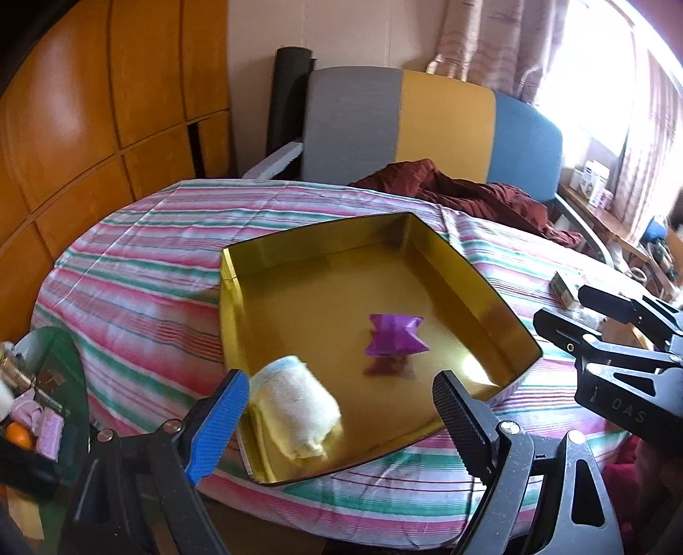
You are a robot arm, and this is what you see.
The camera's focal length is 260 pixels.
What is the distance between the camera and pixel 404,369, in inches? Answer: 9.8 in
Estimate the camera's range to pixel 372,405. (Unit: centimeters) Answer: 22.3 cm
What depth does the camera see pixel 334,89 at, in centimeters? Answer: 78.5 cm
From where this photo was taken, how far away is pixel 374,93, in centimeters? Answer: 76.8 cm
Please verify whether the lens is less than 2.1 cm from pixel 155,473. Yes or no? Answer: no
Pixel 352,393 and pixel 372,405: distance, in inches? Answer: 0.8 in
